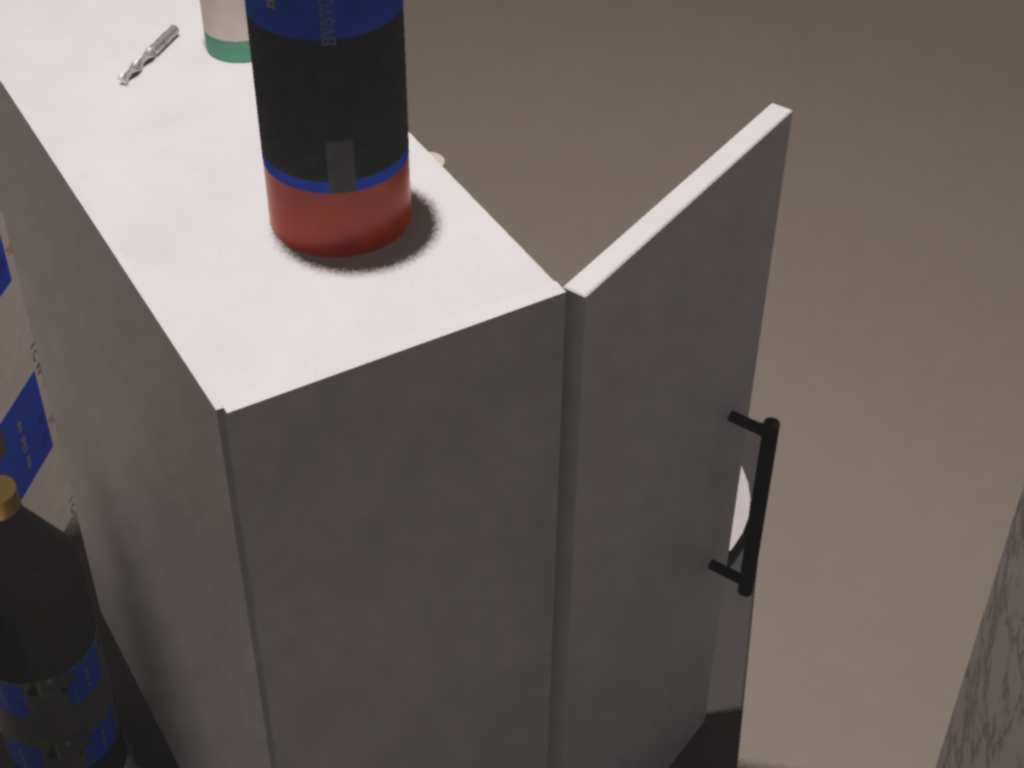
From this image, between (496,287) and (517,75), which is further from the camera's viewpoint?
(517,75)

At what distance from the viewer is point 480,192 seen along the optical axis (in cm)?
342.1

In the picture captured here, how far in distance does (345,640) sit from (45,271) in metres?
0.347

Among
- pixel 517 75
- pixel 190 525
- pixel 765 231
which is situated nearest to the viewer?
pixel 190 525

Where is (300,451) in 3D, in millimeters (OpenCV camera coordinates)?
(-103, 33, 778)

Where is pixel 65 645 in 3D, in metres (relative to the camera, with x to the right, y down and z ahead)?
(-0.324, 0.190, 1.160)

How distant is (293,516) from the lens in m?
0.802

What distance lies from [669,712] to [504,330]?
1.743 feet

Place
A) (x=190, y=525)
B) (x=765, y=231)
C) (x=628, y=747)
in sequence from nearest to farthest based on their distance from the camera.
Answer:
(x=190, y=525)
(x=765, y=231)
(x=628, y=747)

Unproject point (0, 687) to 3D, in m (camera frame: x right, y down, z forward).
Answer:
(-0.376, 0.223, 1.176)

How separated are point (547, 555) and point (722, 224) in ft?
0.713

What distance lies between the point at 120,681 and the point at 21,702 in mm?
183

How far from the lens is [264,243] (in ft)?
2.747

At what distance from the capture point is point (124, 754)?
51.00 inches

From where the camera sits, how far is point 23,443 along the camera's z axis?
1664 millimetres

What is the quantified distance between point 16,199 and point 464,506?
0.403 m

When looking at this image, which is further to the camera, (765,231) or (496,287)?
(765,231)

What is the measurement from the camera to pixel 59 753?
1224 millimetres

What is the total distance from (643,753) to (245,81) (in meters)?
0.593

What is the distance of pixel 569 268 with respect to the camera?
3.223 metres

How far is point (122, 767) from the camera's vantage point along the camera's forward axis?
1.293 m

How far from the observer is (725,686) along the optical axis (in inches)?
53.65

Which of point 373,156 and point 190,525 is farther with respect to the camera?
point 190,525
